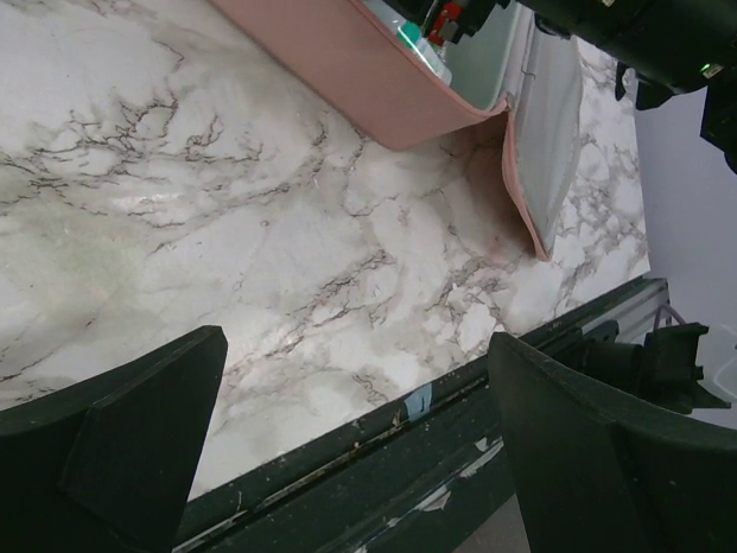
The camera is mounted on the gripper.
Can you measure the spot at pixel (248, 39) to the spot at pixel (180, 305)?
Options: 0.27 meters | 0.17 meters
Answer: 0.17 meters
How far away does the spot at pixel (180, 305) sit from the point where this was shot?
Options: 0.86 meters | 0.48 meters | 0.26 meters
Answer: 0.26 meters
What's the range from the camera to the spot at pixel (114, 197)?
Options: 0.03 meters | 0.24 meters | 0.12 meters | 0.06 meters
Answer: 0.24 meters
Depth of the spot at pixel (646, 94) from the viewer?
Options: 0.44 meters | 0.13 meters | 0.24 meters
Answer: 0.24 meters
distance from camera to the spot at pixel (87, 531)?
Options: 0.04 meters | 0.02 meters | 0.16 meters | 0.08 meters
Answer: 0.08 meters
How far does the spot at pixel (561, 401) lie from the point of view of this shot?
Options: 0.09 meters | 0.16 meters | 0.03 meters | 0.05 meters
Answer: 0.09 meters
